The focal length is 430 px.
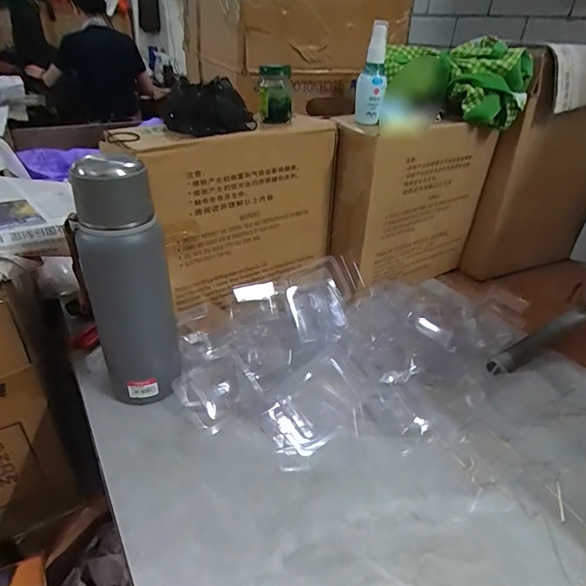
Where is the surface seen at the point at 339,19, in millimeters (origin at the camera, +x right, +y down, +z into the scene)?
(79, -466, 726)

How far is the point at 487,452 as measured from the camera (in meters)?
0.466

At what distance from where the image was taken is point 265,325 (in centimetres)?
59.7

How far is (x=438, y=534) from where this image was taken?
1.287ft

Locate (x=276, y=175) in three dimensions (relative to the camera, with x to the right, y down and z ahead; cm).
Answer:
(-2.1, -15.4, 55.9)

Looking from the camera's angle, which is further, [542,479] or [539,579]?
[542,479]

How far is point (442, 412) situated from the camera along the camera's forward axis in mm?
505

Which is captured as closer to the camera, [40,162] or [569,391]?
[569,391]

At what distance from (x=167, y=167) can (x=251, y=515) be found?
36.5cm

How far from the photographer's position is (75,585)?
59.8 cm

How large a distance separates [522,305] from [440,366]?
0.718ft

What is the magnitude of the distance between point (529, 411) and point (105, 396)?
510 millimetres

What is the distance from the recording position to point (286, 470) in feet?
1.441

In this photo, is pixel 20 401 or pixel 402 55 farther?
pixel 402 55

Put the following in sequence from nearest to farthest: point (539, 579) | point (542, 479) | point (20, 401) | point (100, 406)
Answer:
point (539, 579)
point (542, 479)
point (100, 406)
point (20, 401)

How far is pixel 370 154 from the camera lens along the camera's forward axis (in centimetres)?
55.8

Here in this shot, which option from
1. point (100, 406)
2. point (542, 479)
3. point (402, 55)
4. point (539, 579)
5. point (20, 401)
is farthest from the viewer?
point (402, 55)

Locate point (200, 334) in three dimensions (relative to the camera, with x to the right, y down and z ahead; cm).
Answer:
(-12.6, 5.7, 58.2)

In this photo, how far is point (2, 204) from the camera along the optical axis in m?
0.550

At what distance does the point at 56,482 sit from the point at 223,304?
1.318 feet

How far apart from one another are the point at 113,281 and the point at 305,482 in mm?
284

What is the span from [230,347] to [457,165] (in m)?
0.452

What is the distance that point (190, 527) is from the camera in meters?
0.383
